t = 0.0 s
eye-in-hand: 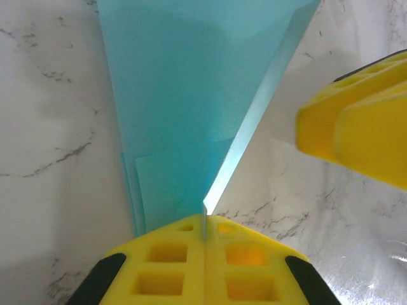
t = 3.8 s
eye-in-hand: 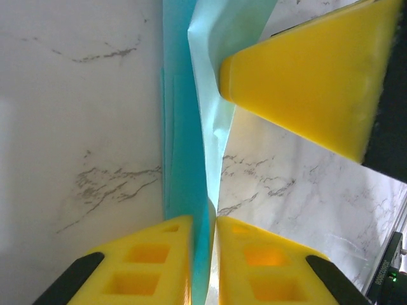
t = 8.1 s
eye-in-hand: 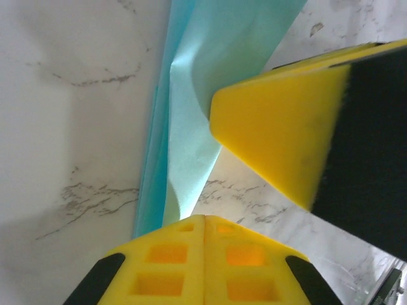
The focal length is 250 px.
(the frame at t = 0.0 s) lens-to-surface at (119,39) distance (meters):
0.083
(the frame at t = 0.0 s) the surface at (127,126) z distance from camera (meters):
0.082
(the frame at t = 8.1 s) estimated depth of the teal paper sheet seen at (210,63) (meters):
0.093
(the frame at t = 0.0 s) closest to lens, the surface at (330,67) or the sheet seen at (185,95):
sheet seen at (185,95)
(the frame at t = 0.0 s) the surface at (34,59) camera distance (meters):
0.068
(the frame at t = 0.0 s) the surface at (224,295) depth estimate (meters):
0.049
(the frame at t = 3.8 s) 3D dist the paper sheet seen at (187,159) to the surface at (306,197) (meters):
0.109
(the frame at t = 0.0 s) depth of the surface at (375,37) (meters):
0.215
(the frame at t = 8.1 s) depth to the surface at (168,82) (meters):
0.088
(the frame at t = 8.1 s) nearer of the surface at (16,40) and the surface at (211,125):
surface at (16,40)
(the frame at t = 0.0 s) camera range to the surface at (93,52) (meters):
0.078
